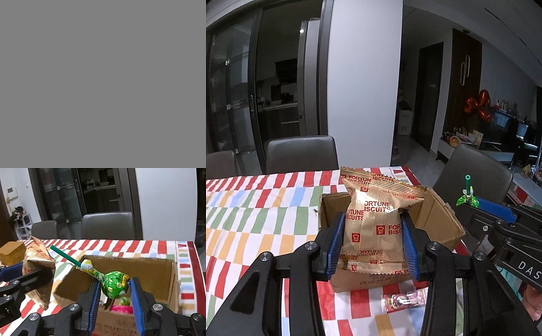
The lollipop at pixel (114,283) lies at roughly 11.0 cm from the camera.
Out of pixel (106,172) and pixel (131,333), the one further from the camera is pixel (106,172).
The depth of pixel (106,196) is 340.9 cm.
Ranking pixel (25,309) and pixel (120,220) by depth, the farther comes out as pixel (120,220).
